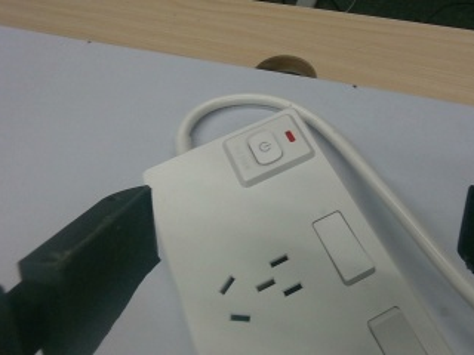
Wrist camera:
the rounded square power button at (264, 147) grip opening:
1.2 cm
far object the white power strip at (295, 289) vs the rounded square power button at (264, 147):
the rounded square power button
